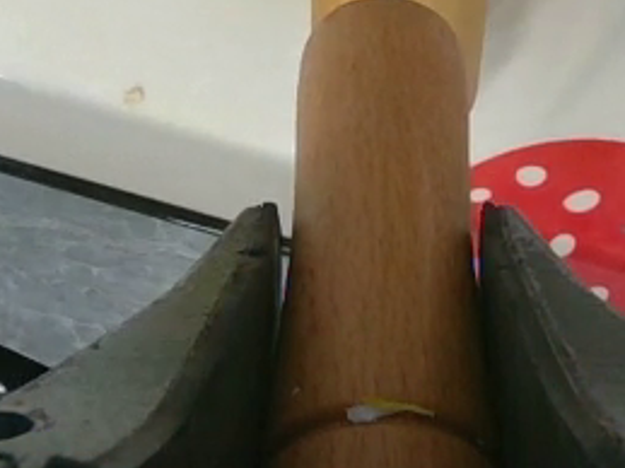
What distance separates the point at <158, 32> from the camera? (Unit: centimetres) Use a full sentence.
Looking through the camera, the point at <158, 32> is about 27.5 cm away.
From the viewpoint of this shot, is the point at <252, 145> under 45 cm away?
Yep.
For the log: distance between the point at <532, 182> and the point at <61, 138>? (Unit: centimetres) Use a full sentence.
Measured in 3D, the distance from the point at <532, 182> to the point at <61, 138> is 13.4 cm.
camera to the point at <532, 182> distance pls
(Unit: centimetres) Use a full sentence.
From where the picture was taken, the point at <532, 182> is about 28.7 cm away.
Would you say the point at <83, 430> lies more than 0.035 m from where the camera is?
Yep.
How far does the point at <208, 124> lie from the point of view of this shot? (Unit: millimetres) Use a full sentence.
The point at <208, 124> sits 290 mm from the camera.
